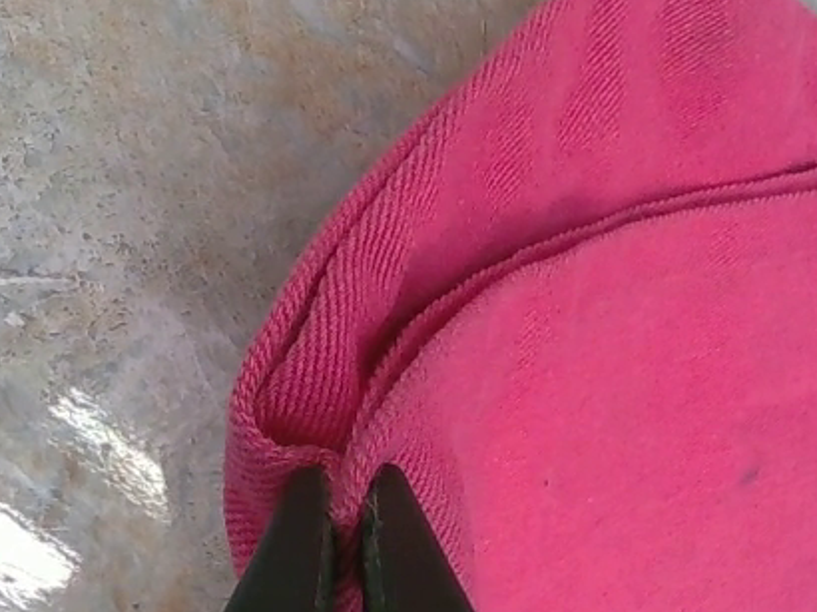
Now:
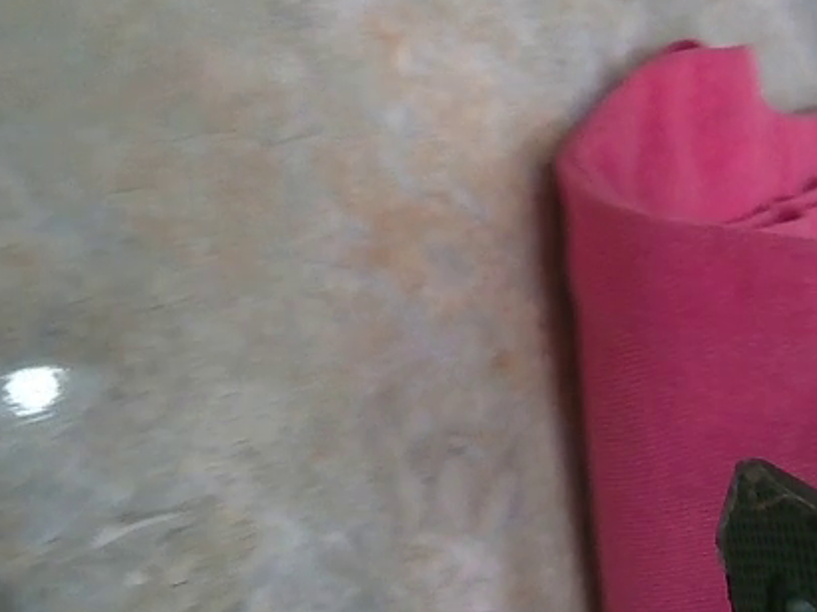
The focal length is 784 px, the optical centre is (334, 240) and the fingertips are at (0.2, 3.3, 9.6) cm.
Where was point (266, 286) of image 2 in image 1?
[147, 108]
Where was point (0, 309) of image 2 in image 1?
out of view
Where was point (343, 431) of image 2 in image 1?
[230, 248]
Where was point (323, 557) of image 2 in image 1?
[203, 351]
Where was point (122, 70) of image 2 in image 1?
out of view
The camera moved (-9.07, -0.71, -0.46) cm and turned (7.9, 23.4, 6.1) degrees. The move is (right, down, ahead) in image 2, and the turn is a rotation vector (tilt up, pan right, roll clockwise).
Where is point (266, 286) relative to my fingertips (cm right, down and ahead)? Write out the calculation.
In image 1: (147, 108)
Lens distortion: small
Without the rotation = (147, 108) rotated by (-7.9, -23.4, -6.1) degrees = (-258, 246)
Shift in x = -258 − 266 = -524 px
Pixels from centre = -258 − 334 = -592 px
Depth = (focal length × move right − pixels from centre × move ahead) ÷ shift = (784 × (-9.07) − (-592) × (-0.46)) ÷ (-524) = (-7110.88 − 272.32) ÷ (-524) = -7383.2 ÷ (-524) = 14.1 cm
Right of the camera = (x − centre x) × depth ÷ focal length = (266 − 334) × 14.1 ÷ 784 = -1.2 cm
Down from the camera = (y − centre y) × depth ÷ focal length = (286 − 240) × 14.1 ÷ 784 = 0.8 cm
Offset = (right, down, depth) − fingertips = (-1.2, 0.8, 14.1) − (0.2, 3.3, 9.6) = (-1.4, -2.5, 4.5) cm
Between the fingers? no
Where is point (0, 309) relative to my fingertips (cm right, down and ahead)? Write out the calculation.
In image 1: out of view, so can't triangulate
Estimated depth ≈ 10.9 cm
Right of the camera = (x − centre x) × depth ÷ focal length = (0 − 334) × 10.9 ÷ 784 = -4.6 cm
Down from the camera = (y − centre y) × depth ÷ focal length = (309 − 240) × 10.9 ÷ 784 = 1.0 cm
Offset = (right, down, depth) − fingertips = (-4.6, 1.0, 10.9) − (0.2, 3.3, 9.6) = (-4.8, -2.3, 1.3) cm
Between the fingers? no
